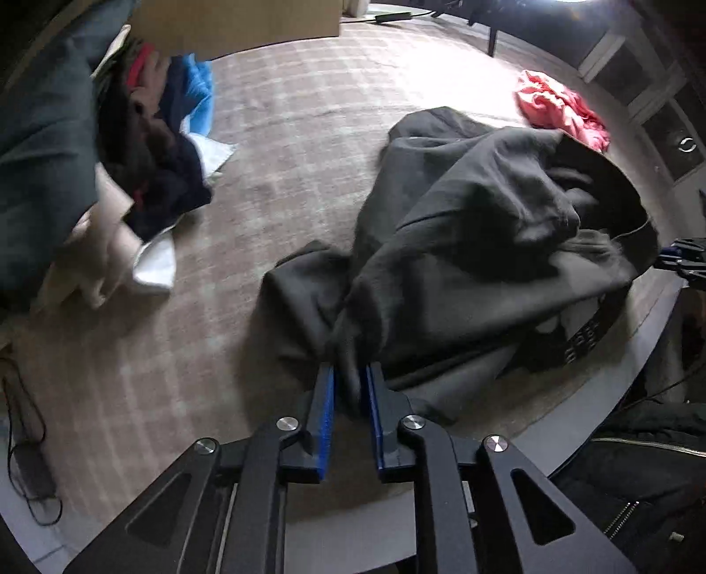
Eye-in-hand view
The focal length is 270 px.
In terms of distance to the camera, which is greater: the dark grey garment at (463, 247) or the surface at (314, 227)?
Options: the surface at (314, 227) | the dark grey garment at (463, 247)
the surface at (314, 227)

Tell me the distance from the camera to the surface at (507, 267).
Options: 5.1 inches | 2.8 inches
5.1 inches

Tell me how far into the scene the surface at (481, 249) sits, measured from the camera.
Options: 2.3 inches | 5.0 inches | 10.8 inches | 23.3 inches
5.0 inches

Give me the direct distance from the surface at (481, 249) to the dark grey garment at (463, 247). Give it in inches.
0.4 inches.

How far is the surface at (411, 435) from me, looking through this camera?
Options: 1.4 inches | 2.7 inches
2.7 inches

i need the depth for the surface at (448, 510)
Options: 1.7 inches | 1.1 inches
1.7 inches

From the camera, how far is the surface at (409, 104)?
Options: 9.5 inches | 2.2 inches | 4.6 inches
9.5 inches

What distance separates the surface at (116, 319) from the camera?
Options: 4.3 inches | 2.0 inches | 2.9 inches | 6.2 inches
6.2 inches

